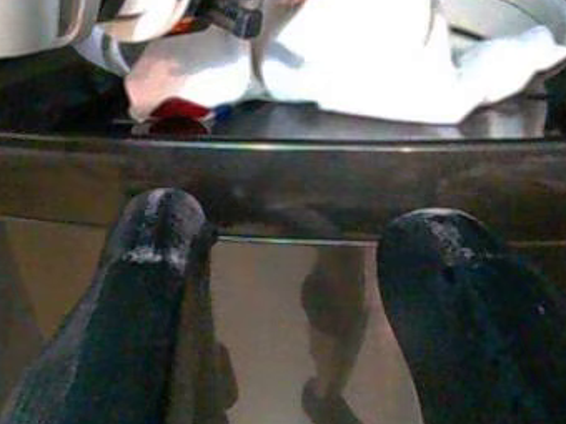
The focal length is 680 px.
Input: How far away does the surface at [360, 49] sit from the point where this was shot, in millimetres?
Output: 340
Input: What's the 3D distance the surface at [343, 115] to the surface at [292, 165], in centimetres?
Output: 4.9
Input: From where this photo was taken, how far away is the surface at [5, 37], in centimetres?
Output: 20.4
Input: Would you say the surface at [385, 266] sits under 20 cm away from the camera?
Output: yep
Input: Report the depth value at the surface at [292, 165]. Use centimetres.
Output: 30.8
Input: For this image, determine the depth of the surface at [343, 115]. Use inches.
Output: 13.4
